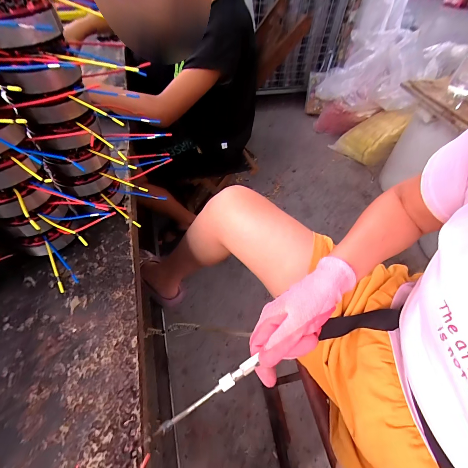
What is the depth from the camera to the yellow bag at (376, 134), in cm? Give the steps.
Opposite edges: (344, 156), (411, 111)
Actual size parallel to the image plane ≈ 43.1 cm
Apparent size = sqrt((411 - 344)^2 + (156 - 111)^2) = 81 px
Focal length ≈ 260 px
Distance = focal length * actual size / apparent size = 260 * 43.1 / 81 = 138.3 cm
